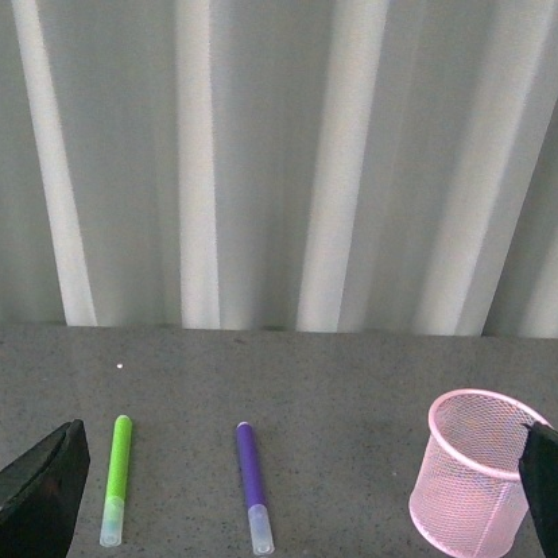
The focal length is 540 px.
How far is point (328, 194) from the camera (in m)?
0.584
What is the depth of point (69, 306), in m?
0.656
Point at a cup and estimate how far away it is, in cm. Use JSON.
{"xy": [468, 499], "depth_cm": 36.7}
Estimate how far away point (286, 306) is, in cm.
69.2
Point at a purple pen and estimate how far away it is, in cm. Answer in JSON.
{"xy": [252, 479], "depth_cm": 44.7}
